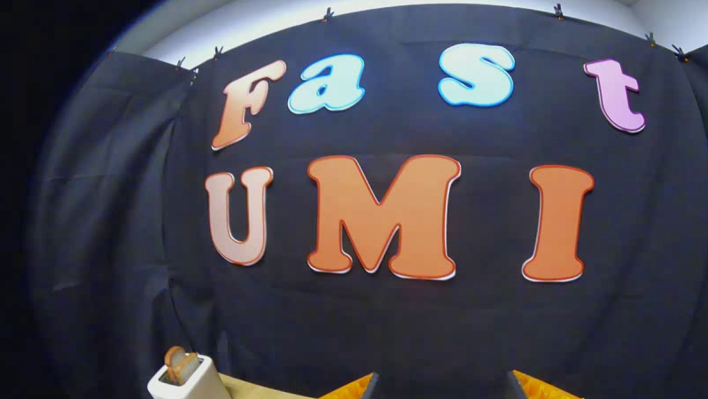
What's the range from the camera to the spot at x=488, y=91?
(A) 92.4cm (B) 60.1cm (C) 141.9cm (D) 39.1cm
(B)

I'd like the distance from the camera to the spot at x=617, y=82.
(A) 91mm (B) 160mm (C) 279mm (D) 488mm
(D)

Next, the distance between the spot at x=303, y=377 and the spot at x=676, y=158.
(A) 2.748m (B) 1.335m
(B)

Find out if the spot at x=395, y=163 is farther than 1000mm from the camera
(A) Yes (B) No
(B)

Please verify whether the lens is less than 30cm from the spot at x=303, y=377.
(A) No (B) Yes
(A)

